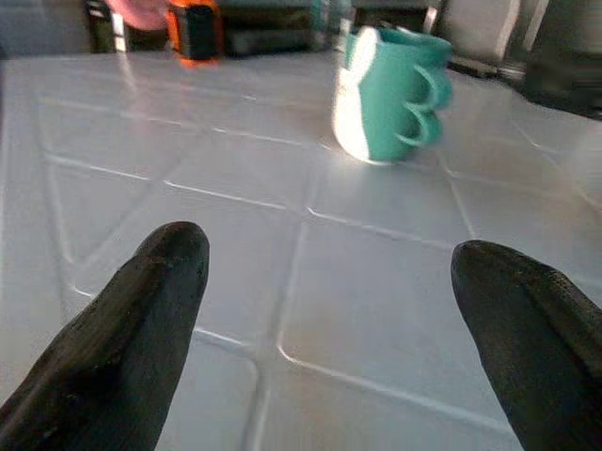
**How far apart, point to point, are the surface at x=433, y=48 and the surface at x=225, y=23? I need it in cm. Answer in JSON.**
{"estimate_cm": 46.1}

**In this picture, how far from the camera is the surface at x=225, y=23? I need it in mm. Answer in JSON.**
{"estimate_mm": 610}

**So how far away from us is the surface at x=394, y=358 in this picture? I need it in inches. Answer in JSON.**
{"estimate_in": 6.4}

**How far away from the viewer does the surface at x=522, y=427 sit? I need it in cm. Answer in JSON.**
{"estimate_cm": 7.1}

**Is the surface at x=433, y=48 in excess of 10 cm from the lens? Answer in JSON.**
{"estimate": true}

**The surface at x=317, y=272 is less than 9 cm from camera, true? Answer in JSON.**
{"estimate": false}

